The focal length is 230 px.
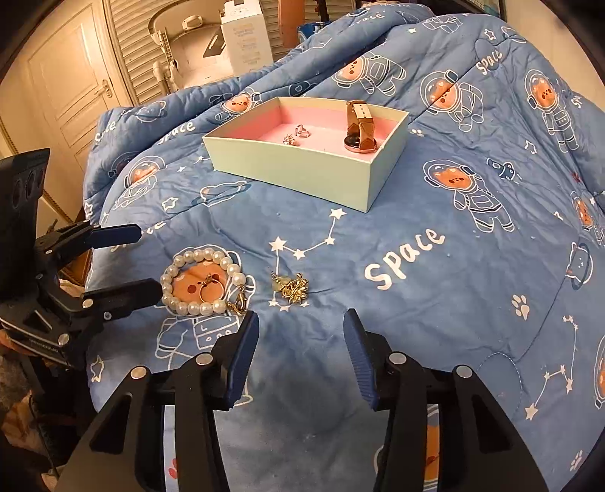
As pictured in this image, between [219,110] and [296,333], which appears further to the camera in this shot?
[219,110]

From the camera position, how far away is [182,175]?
260 mm

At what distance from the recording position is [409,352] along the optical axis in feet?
0.377

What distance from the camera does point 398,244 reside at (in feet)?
0.532

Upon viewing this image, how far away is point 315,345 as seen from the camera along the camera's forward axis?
12.6 centimetres

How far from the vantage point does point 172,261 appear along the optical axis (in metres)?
0.177

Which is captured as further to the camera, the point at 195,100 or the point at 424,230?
the point at 195,100

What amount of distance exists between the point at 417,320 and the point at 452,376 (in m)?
0.067

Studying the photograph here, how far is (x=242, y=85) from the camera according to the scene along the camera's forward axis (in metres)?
0.330

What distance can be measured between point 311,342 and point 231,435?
73mm

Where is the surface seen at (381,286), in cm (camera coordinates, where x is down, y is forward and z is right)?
(2.1, 14.4, 5.2)

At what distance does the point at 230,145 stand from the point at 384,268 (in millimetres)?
191

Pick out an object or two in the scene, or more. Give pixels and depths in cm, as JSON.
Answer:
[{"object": "blue quilt", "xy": [434, 273], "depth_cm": 14.3}]

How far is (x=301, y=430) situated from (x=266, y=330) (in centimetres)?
6.3

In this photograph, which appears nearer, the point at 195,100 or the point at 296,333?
the point at 296,333

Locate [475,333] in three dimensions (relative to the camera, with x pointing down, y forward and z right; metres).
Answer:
(0.050, 0.111, 0.111)

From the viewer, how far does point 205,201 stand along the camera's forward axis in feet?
0.735

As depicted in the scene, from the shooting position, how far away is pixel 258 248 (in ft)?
0.580
